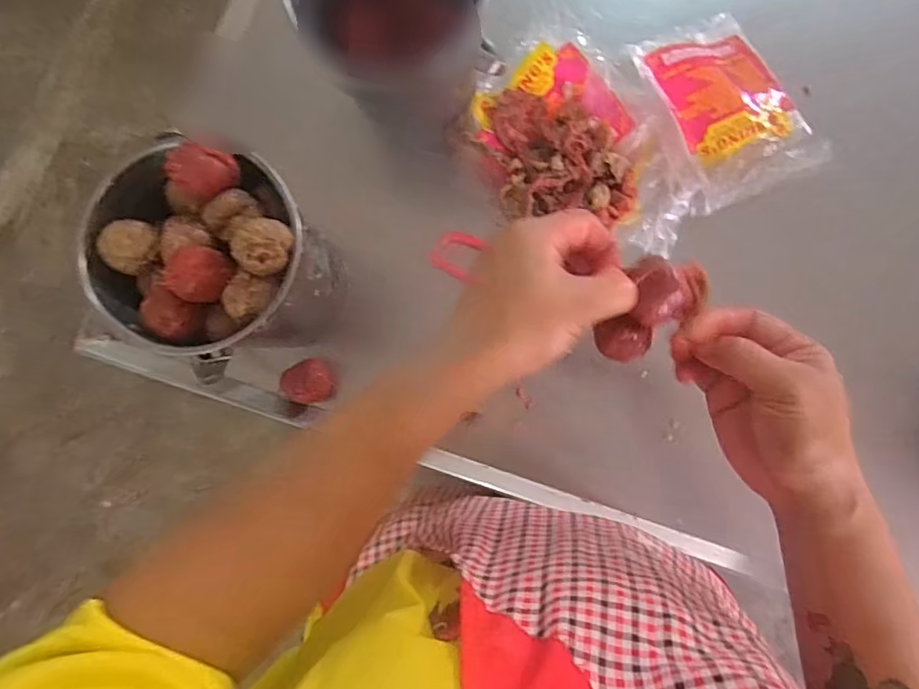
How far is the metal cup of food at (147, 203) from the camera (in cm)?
38.9
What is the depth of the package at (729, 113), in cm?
47.7
